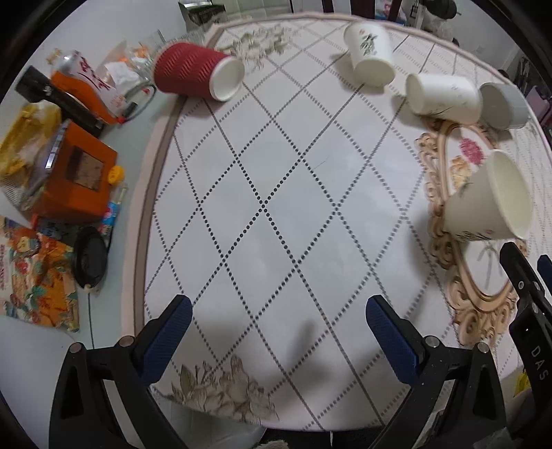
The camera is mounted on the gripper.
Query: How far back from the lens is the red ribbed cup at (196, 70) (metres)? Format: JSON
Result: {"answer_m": 0.182}
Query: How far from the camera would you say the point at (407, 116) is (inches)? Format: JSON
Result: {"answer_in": 7.7}
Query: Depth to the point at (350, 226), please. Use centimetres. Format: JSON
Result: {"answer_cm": 18.4}
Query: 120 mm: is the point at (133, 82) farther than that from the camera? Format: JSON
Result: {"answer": true}
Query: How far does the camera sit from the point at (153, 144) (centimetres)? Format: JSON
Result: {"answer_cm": 24.0}
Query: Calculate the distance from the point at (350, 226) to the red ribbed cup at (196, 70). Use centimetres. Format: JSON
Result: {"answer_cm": 24.7}
